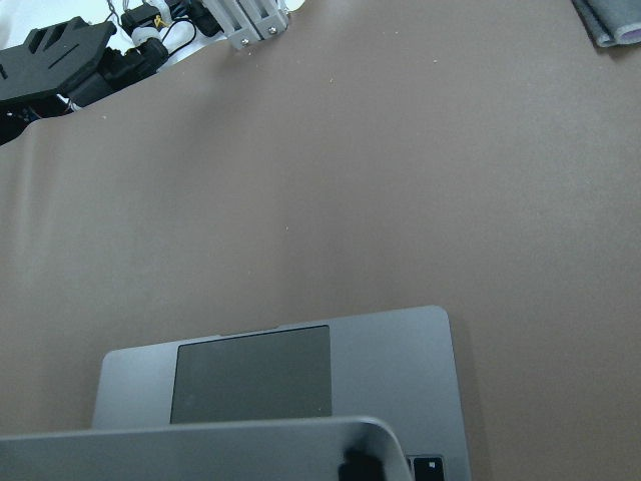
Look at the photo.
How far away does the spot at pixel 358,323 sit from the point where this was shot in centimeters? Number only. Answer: 32.9
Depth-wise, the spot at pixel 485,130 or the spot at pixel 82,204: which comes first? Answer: spot at pixel 485,130
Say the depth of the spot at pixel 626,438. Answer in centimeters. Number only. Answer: 25.2
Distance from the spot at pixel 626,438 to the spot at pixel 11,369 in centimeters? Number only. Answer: 53.0
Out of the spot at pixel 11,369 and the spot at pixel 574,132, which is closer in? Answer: spot at pixel 574,132
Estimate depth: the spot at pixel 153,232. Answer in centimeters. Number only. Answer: 46.2
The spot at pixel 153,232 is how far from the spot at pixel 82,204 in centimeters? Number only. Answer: 12.7
